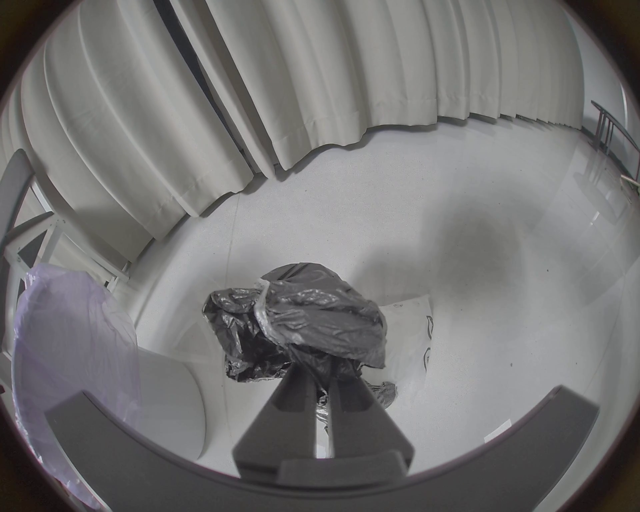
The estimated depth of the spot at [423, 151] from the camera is 36 centimeters.
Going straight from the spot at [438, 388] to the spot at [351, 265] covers 18 centimeters.
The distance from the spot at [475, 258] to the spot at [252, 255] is 35 centimeters.
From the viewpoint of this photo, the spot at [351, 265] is 23 centimeters away.
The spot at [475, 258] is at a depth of 18 centimeters.
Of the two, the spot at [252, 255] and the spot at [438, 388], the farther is the spot at [252, 255].
